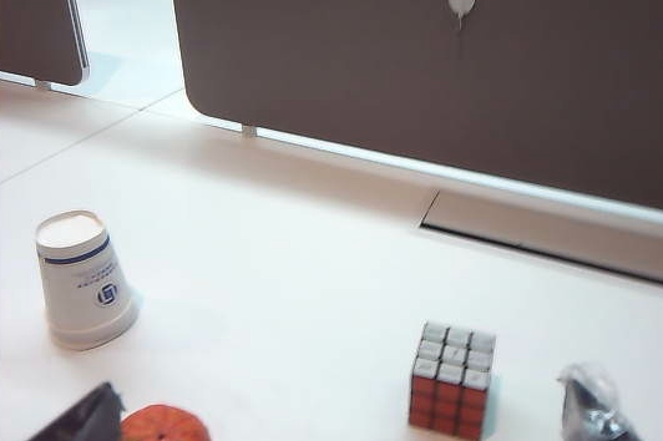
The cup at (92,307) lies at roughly 48.5 cm from the camera.
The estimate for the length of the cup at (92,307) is 12.0 cm.
